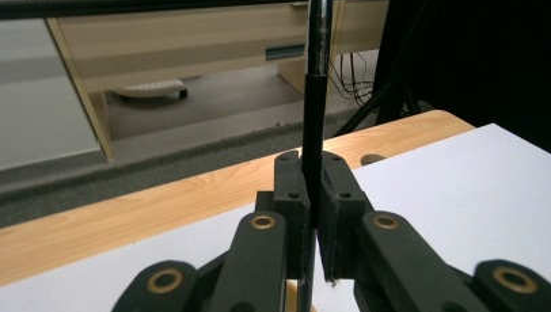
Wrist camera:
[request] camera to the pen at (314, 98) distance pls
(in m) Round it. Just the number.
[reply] 0.08
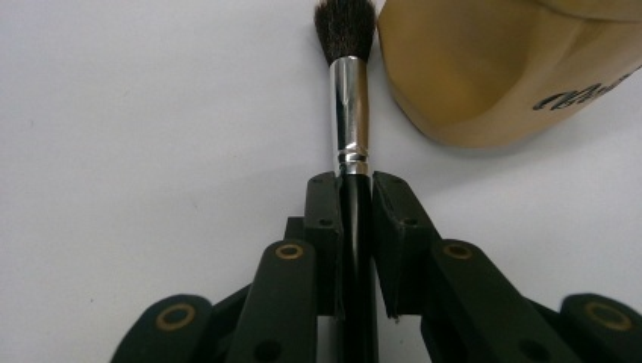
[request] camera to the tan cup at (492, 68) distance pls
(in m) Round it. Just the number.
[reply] 0.08
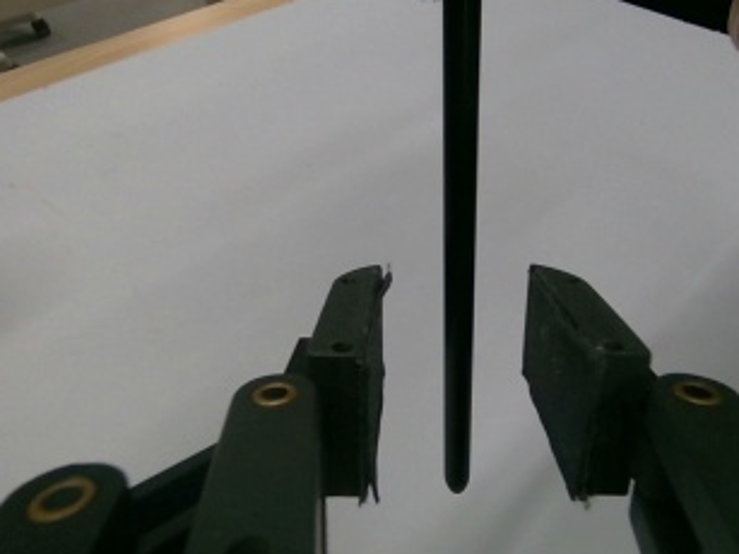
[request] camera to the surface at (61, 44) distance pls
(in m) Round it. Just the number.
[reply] 1.81
